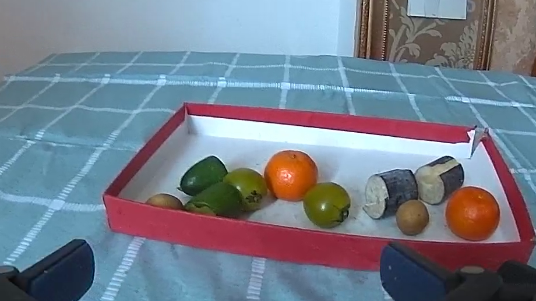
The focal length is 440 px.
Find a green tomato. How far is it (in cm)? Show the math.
Position in the image: (325, 201)
Endpoints: (312, 187), (342, 221)
Size in pixels = √((342 − 312)² + (221 − 187)²) = 45 px
Actual size ≈ 3.4 cm
Distance = focal length × actual size / size in pixels = 440 × 3.4 / 45 = 33.2 cm
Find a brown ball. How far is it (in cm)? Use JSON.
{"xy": [412, 217], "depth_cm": 30.4}
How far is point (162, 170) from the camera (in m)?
0.401
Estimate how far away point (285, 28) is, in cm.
100.6
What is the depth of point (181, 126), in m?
0.456
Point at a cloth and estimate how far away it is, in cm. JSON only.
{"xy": [8, 180], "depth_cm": 38.4}
